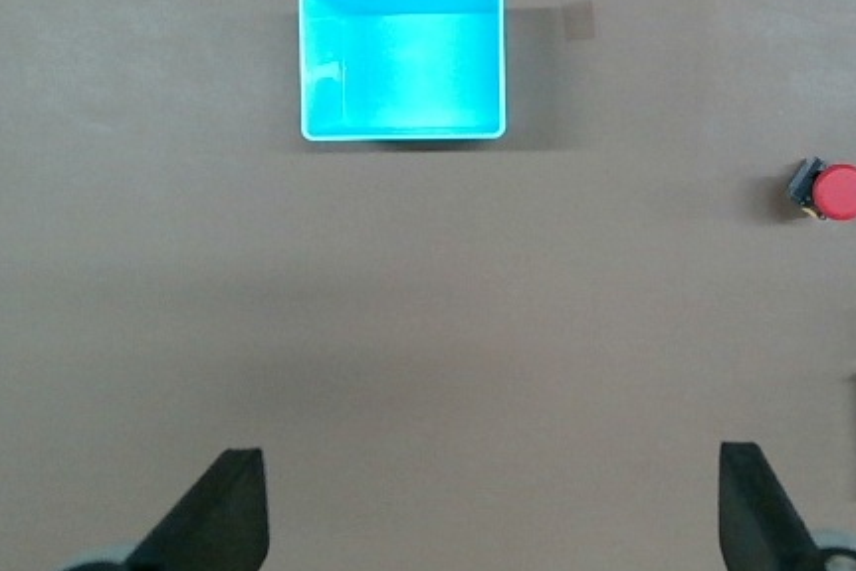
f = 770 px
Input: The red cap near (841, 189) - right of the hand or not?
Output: Yes
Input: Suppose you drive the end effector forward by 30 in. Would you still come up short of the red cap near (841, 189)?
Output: No
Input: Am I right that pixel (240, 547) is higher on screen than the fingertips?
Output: No
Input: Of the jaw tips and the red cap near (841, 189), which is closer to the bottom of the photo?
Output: The jaw tips
